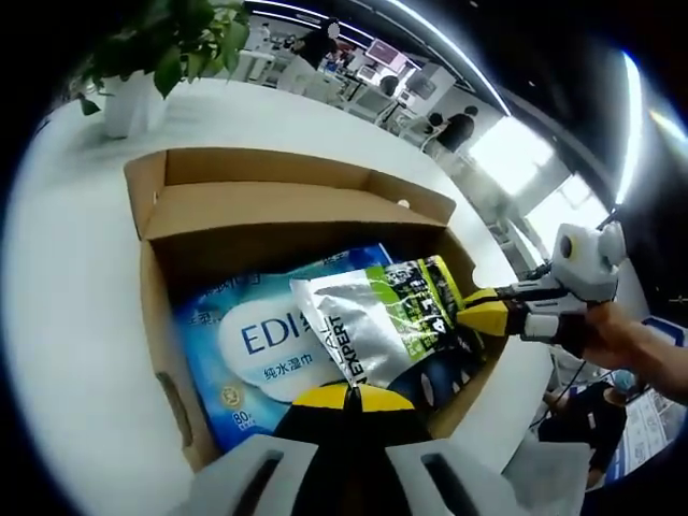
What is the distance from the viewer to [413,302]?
17.1 cm

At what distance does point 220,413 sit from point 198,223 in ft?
0.350

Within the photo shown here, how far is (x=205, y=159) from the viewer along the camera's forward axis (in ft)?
0.573

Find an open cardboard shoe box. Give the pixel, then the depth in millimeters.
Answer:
[263,170], 229 millimeters

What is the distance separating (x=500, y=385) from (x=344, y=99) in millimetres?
2855

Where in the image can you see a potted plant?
[151,54]

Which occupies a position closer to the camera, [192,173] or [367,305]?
[367,305]

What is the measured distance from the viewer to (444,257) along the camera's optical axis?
0.859 ft

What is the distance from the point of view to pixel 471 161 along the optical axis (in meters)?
3.836

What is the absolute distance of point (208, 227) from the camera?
0.094m

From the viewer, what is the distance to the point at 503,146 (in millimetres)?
3376

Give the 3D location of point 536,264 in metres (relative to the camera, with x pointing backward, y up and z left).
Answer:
(-1.512, 0.127, -1.611)

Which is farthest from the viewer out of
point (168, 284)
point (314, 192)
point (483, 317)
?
point (314, 192)

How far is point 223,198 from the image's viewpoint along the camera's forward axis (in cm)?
14.4

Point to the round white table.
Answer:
(65, 269)

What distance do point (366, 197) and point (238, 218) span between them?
205 millimetres

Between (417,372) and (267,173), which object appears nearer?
(417,372)

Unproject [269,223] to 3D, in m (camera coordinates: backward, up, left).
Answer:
(-0.117, 0.031, 0.047)

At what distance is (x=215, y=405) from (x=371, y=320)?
0.360 feet

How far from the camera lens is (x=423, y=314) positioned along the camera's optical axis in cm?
16.9
